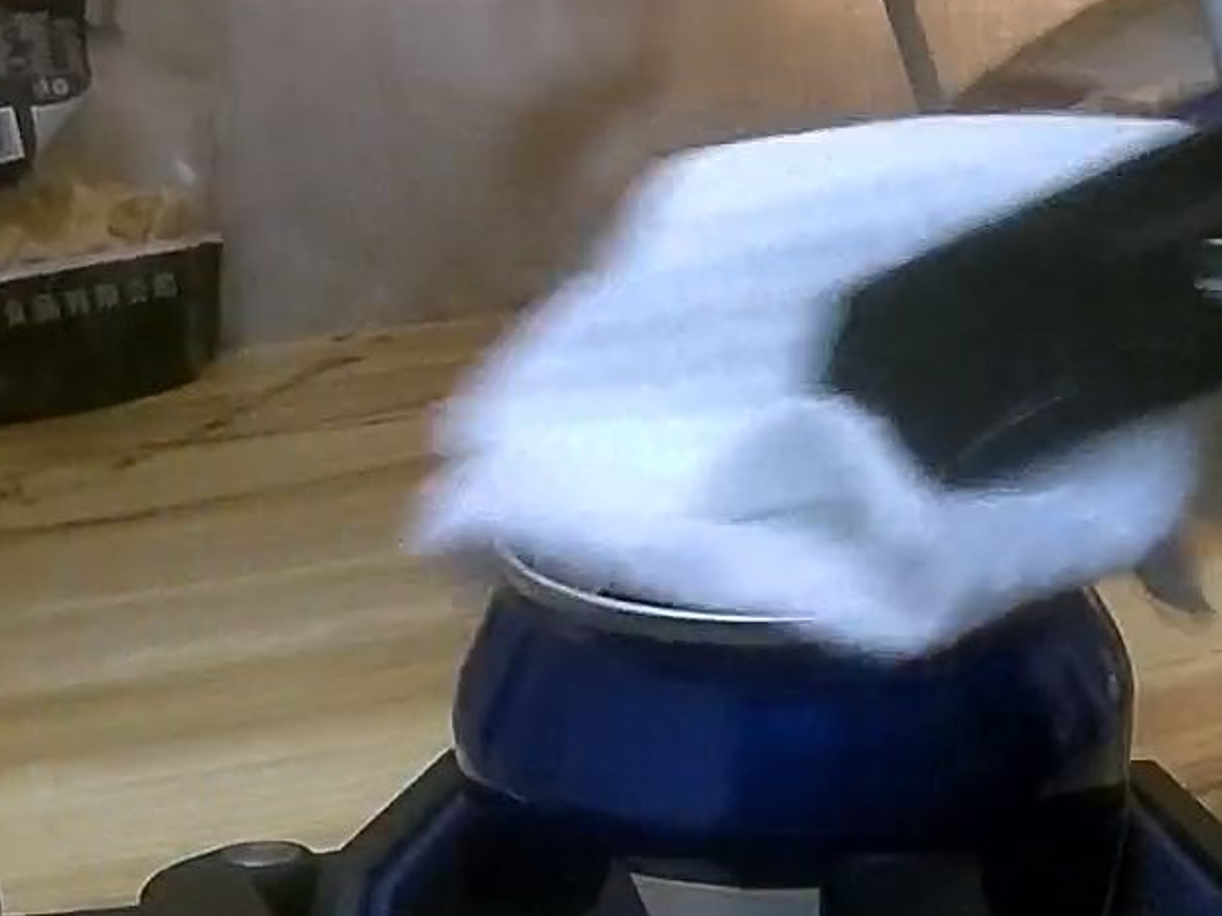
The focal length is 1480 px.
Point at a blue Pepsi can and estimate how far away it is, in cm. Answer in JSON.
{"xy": [804, 897], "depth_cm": 10.6}
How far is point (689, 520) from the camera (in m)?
0.121
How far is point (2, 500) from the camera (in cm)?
51.7
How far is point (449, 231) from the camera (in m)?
0.769
